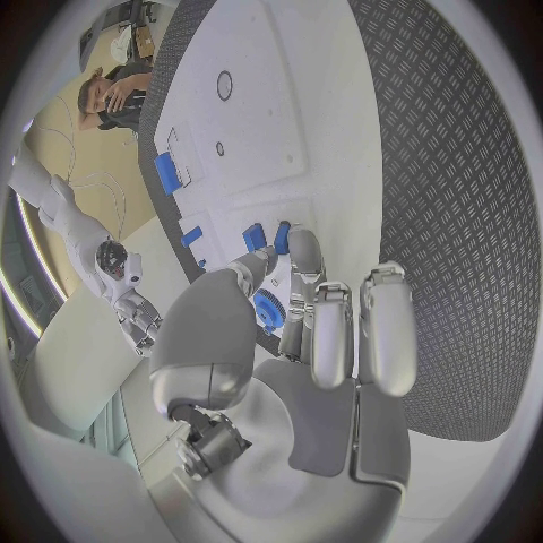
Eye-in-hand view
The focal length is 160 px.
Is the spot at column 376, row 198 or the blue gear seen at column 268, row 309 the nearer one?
It looks like the spot at column 376, row 198 is nearer.
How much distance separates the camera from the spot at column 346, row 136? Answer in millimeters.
It's roughly 75 mm from the lens.
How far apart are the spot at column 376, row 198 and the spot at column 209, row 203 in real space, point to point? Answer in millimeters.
I'd say 207 mm.
